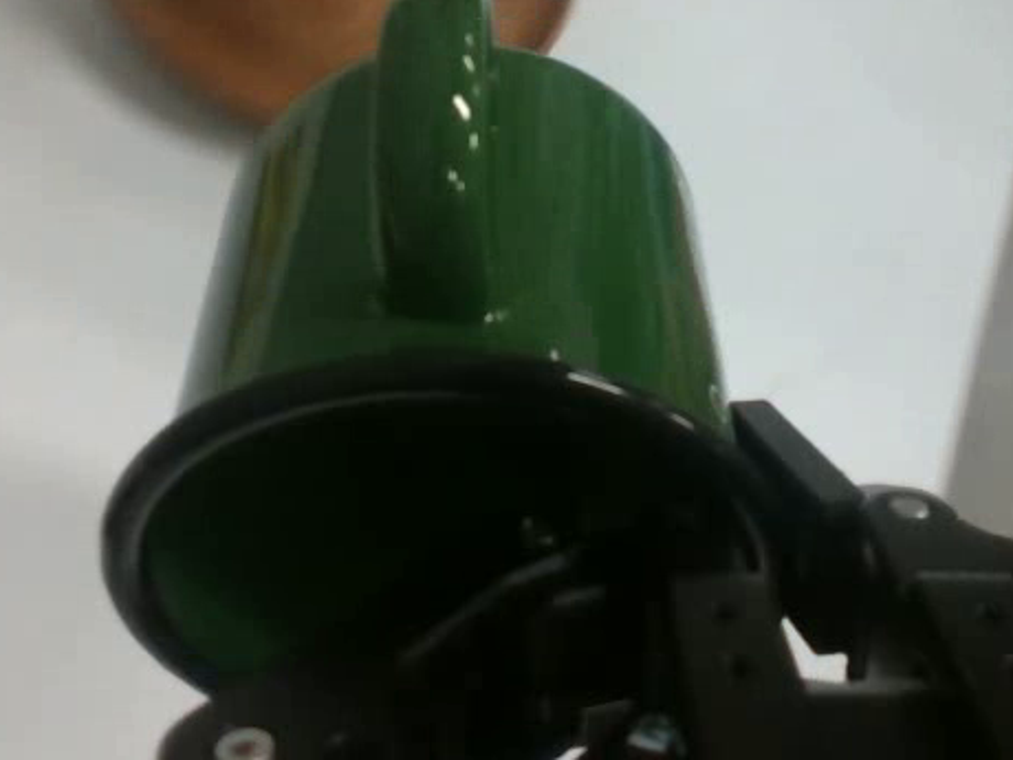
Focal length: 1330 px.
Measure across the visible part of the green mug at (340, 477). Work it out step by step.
Physical size ≈ 9.3 cm
Endpoints: (171, 668), (652, 126)
Size in pixels = √((652 - 171)² + (668 - 126)²) = 725 px
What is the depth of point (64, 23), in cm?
37.5
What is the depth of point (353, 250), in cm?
14.3
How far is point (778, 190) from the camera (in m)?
0.420
